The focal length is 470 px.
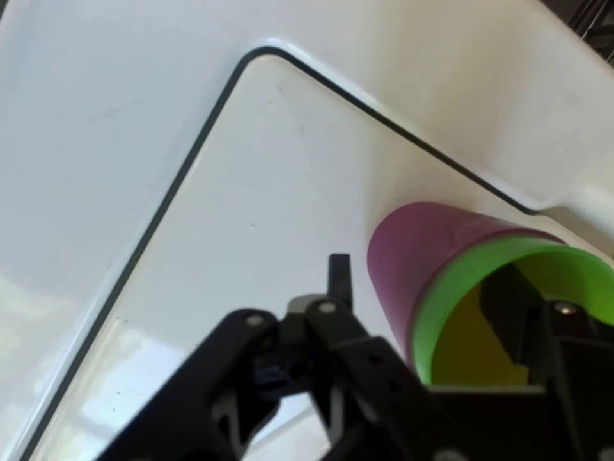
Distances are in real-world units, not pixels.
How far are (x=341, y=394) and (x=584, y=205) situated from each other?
9.29 inches

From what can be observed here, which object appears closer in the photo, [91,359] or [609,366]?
[609,366]

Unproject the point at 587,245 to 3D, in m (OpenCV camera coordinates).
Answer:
(0.169, 0.009, 0.274)

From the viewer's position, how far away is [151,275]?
0.789ft

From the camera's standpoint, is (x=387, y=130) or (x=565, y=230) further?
(x=565, y=230)

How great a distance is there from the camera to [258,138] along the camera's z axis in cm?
22.3

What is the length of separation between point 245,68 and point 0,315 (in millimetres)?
166

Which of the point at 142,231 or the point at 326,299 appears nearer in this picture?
the point at 326,299

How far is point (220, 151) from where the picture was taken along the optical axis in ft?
0.731

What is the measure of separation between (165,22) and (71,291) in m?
0.135

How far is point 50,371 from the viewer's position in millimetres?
251

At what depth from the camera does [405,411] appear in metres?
0.079

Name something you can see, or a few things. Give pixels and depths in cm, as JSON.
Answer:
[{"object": "white lid", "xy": [263, 178], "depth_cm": 23.0}]

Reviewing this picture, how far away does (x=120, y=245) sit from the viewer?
0.232 m

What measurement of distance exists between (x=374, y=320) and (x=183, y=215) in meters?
0.119

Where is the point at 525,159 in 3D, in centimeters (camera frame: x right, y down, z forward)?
(11.7, -3.8, 24.6)

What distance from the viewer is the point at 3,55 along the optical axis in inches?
7.59

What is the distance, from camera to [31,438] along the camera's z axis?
0.266 meters
